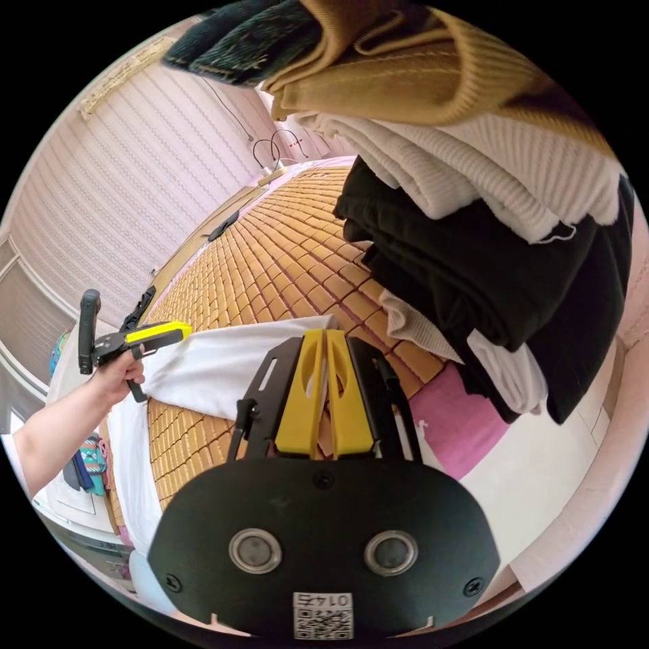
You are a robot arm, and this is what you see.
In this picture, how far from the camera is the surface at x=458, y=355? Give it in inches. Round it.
Approx. 5 in

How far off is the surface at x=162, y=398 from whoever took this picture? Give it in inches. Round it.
Approx. 12 in

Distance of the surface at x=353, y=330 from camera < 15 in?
Yes

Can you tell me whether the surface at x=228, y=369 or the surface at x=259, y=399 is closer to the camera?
The surface at x=259, y=399

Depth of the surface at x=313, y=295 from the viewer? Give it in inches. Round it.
Approx. 10 in

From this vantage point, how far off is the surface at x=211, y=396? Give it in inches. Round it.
Approx. 9 in

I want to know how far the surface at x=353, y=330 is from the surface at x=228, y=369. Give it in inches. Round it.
Approx. 7 in

